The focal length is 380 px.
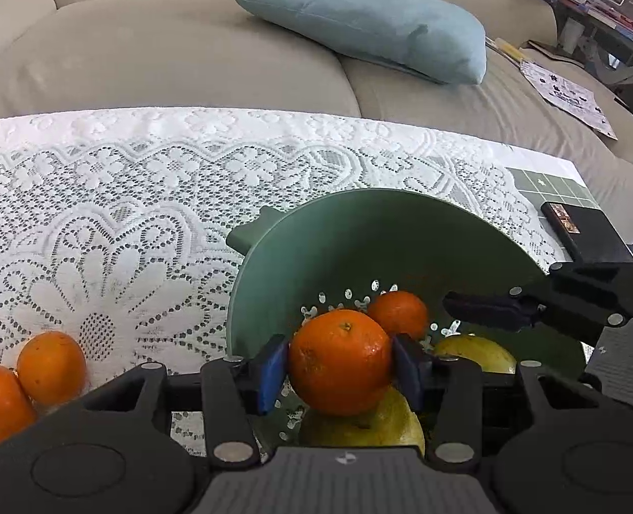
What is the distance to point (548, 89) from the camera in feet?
2.59

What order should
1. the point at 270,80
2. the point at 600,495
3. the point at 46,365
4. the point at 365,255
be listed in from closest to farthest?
the point at 600,495, the point at 46,365, the point at 365,255, the point at 270,80

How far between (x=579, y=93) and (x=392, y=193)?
102.3cm

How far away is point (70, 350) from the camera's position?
0.17 meters

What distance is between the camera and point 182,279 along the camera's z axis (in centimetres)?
25.3

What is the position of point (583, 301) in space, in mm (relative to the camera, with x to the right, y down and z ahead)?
(122, 21, 141)

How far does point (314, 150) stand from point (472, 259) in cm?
21.0

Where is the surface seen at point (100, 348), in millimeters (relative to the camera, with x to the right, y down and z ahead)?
(-137, 57, 205)

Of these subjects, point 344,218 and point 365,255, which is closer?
point 344,218

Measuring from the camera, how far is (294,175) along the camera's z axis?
13.64 inches

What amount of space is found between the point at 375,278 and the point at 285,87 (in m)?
0.34

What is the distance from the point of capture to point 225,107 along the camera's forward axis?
1.363 ft

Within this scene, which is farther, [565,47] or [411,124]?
[565,47]

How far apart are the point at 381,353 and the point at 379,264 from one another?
0.13 m

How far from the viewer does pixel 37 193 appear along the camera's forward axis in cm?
27.0

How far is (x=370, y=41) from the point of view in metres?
0.55

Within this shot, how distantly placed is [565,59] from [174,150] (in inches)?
54.59

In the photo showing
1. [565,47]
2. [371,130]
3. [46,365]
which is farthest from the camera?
[565,47]

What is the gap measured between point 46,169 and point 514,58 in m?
1.11

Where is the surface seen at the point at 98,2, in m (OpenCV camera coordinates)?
(-0.542, -0.605, 0.636)

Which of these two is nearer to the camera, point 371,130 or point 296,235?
point 296,235

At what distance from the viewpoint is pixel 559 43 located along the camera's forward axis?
1114 mm

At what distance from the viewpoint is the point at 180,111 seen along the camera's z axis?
38.5cm
